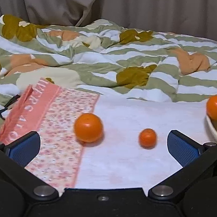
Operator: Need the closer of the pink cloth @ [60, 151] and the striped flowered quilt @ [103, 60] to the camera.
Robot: the pink cloth
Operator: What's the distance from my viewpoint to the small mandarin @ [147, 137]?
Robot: 36.9 centimeters
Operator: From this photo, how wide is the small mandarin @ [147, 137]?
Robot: 3.6 centimeters
